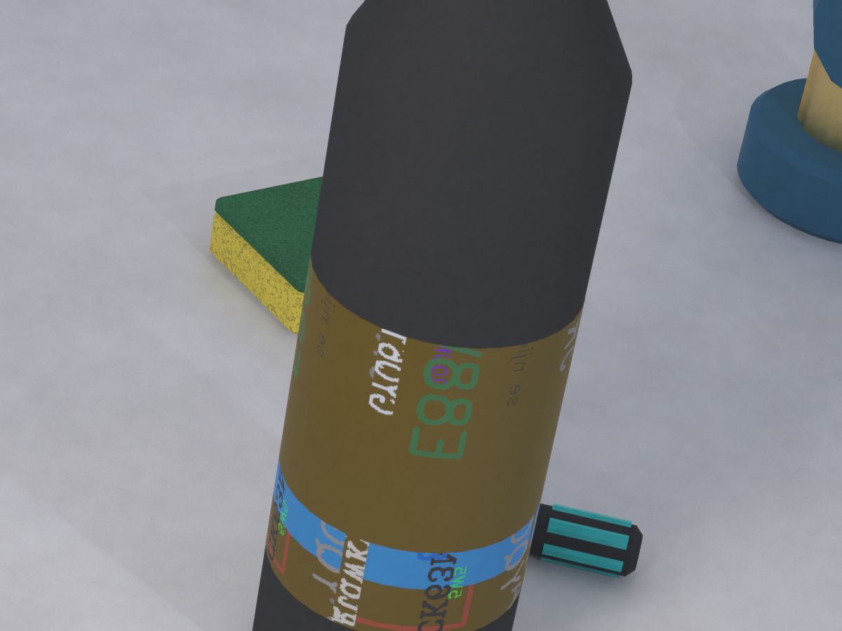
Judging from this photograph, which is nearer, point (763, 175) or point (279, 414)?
point (279, 414)

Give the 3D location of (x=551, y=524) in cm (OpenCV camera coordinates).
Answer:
(4.7, 7.6, 100.6)

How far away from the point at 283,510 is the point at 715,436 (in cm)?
25.3

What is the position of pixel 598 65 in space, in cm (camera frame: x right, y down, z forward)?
(5.2, -7.3, 81.5)

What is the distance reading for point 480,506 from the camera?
2.891ft

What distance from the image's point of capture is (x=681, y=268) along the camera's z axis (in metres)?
1.21

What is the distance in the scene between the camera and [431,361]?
0.85m

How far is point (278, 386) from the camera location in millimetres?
1086

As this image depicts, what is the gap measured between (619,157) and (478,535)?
1.405 ft

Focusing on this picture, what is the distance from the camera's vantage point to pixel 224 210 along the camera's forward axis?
1.14m

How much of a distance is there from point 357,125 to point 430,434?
0.335ft

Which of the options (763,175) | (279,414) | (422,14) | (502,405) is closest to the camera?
(422,14)

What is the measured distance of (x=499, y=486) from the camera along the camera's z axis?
0.88 metres

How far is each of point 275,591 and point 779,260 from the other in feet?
1.26

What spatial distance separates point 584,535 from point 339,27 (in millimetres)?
423

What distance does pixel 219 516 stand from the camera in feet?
3.31

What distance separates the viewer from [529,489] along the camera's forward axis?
89.5 cm

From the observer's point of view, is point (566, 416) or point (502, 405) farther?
point (566, 416)

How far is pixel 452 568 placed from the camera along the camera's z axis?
89.2cm

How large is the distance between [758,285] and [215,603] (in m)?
0.34

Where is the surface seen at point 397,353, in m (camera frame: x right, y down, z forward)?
(-0.007, 0.011, 0.847)

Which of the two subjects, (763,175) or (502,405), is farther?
(763,175)

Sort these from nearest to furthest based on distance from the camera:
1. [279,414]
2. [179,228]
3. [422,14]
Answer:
[422,14]
[279,414]
[179,228]
